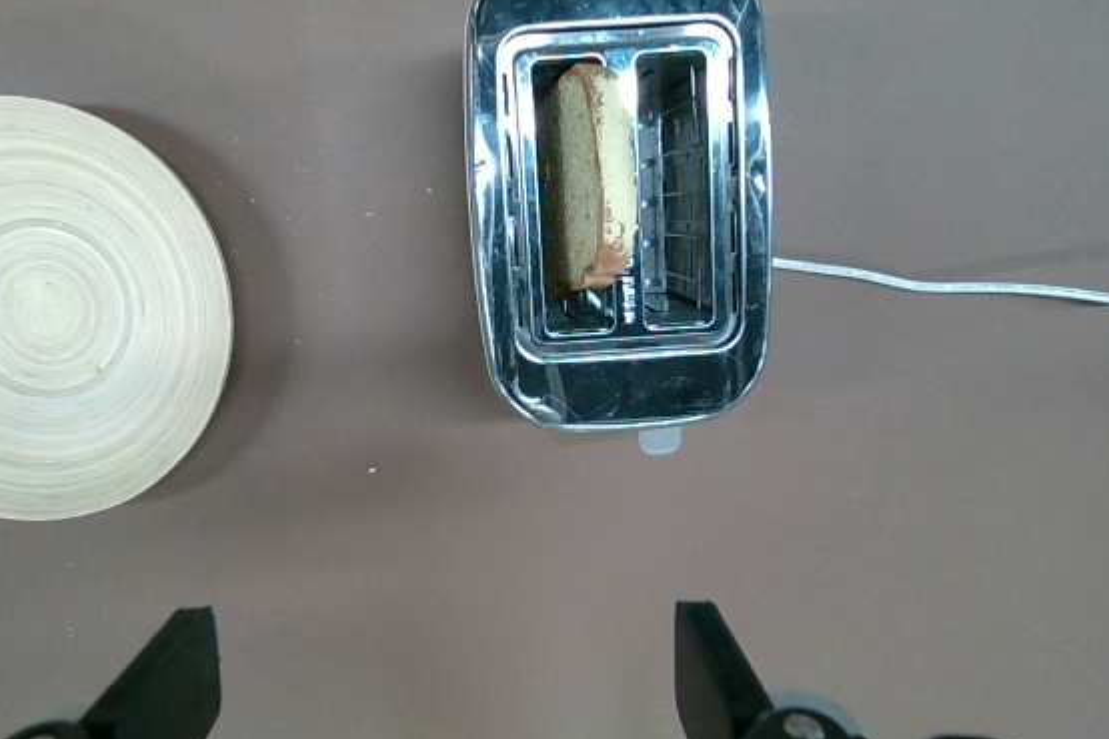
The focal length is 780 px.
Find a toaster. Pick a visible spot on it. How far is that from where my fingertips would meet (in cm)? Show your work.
Where the fingertips would meet: pixel (448, 617), depth ≈ 16.4 cm
Toaster: pixel (661, 351), depth ≈ 40.1 cm
Forward = object depth − fingertip depth = 40.1 − 16.4 = 23.7 cm
Right of the fingertips ≈ 9.5 cm
Down from the fingertips ≈ -5.2 cm
Total distance = √(forward² + right² + down²) = √(23.7² + 9.5² + (-5.2)²) = 26.1 cm
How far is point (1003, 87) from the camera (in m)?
0.556
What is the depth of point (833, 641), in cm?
61.9
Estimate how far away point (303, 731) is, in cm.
63.0
